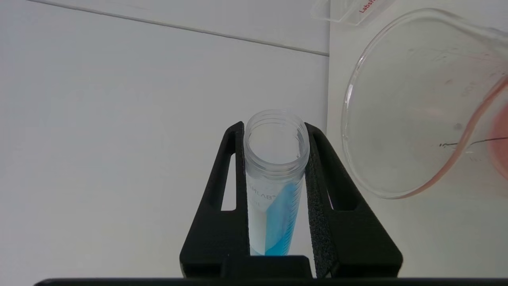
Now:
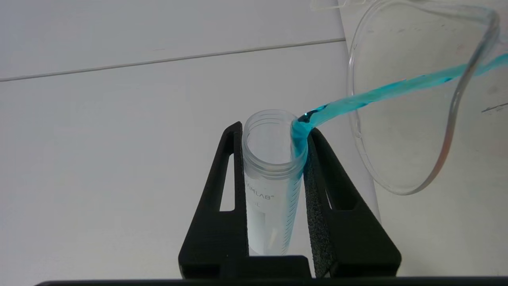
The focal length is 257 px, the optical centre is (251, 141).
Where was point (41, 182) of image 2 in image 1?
out of view
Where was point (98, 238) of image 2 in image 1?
[19, 201]
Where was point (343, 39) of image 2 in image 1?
[327, 55]
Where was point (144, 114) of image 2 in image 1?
[109, 74]
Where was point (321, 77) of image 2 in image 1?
[300, 84]
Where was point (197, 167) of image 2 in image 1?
[157, 143]
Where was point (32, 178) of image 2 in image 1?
out of view
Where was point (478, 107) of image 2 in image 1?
[440, 142]
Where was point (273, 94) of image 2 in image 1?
[252, 89]
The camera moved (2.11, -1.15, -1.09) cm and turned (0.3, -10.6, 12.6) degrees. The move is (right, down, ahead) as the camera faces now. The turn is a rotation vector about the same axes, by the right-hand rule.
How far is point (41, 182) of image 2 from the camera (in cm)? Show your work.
Match in image 1: out of view, so can't triangulate
Depth ≈ 37.1 cm
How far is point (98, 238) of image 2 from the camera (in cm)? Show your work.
Match in image 1: (19, 201)
Lens distortion: small
With the camera's turn undone = (19, 201) rotated by (-0.3, 10.6, -12.6) degrees = (109, 233)
Shift in x = 109 - 98 = 11 px
Pixels from centre = 109 - 251 = -142 px
Depth = (focal length · move right - pixels from centre · move ahead) / shift = (257 · 2.11 - (-142) · (-1.09)) / 11 = (542.27 - 154.78) / 11 = 387.49 / 11 = 35.2 cm
